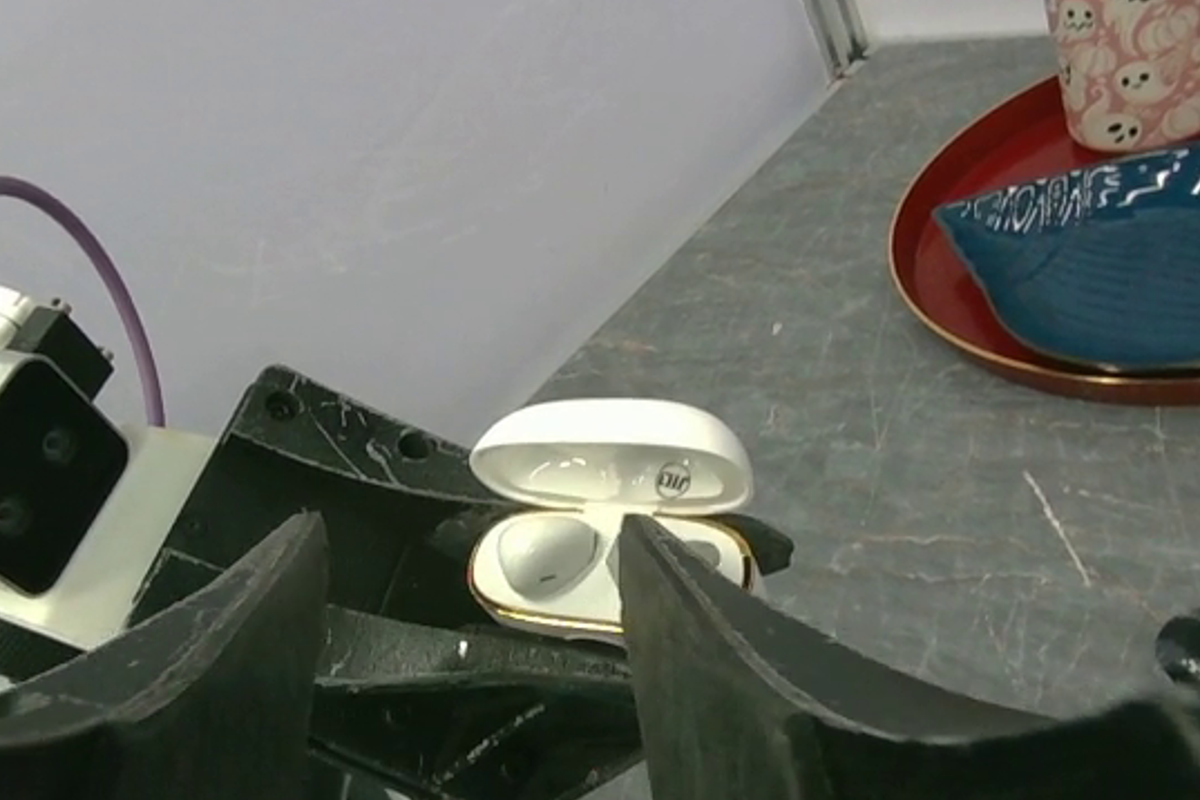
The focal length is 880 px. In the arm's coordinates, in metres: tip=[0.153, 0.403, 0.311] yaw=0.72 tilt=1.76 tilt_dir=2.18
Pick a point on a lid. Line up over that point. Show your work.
Lid: pixel (655, 456)
Going straight down, the gripper lands at: (531, 603)
Error right in the picture: about 0.032 m
Error up in the picture: about 0.011 m
Picture right, in the arm's axes = (cos(yaw), sin(yaw)) = (cos(0.72), sin(0.72)) = (0.752, 0.659)
Picture up, in the arm's axes = (-sin(yaw), cos(yaw)) = (-0.659, 0.752)
Move = error right * picture right + error up * picture up = 0.032 * (0.752, 0.659) + 0.011 * (-0.659, 0.752) = (0.017, 0.029) m
Target = tip + move = (0.153, 0.403) + (0.017, 0.029) = (0.170, 0.432) m
Length of the move = sqrt(0.017^2 + 0.029^2) = 0.034 m
Lined up before the move (within 0.02 m)? 0.034 >= 0.02, so no
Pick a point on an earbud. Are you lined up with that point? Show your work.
Earbud: pixel (546, 553)
Going straight down, the gripper lands at: (531, 603)
Error right in the picture: about 0.006 m
Error up in the picture: about 0.007 m
Picture right, in the arm's axes = (cos(yaw), sin(yaw)) = (cos(0.72), sin(0.72)) = (0.752, 0.659)
Picture up, in the arm's axes = (-sin(yaw), cos(yaw)) = (-0.659, 0.752)
Move = error right * picture right + error up * picture up = 0.006 * (0.752, 0.659) + 0.007 * (-0.659, 0.752) = (0.000, 0.009) m
Target = tip + move = (0.153, 0.403) + (0.000, 0.009) = (0.153, 0.412) m
Length of the move = sqrt(0.000^2 + 0.009^2) = 0.009 m
Lined up (within 0.02 m)? 0.009 < 0.02, so yes
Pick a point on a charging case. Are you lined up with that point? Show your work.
Charging case: pixel (586, 459)
Going straight down, the gripper lands at: (531, 603)
Error right in the picture: about 0.019 m
Error up in the picture: about 0.016 m
Picture right, in the arm's axes = (cos(yaw), sin(yaw)) = (cos(0.72), sin(0.72)) = (0.752, 0.659)
Picture up, in the arm's axes = (-sin(yaw), cos(yaw)) = (-0.659, 0.752)
Move = error right * picture right + error up * picture up = 0.019 * (0.752, 0.659) + 0.016 * (-0.659, 0.752) = (0.004, 0.025) m
Target = tip + move = (0.153, 0.403) + (0.004, 0.025) = (0.157, 0.428) m
Length of the move = sqrt(0.004^2 + 0.025^2) = 0.025 m
Lined up (within 0.02 m)? 0.025 >= 0.02, so no
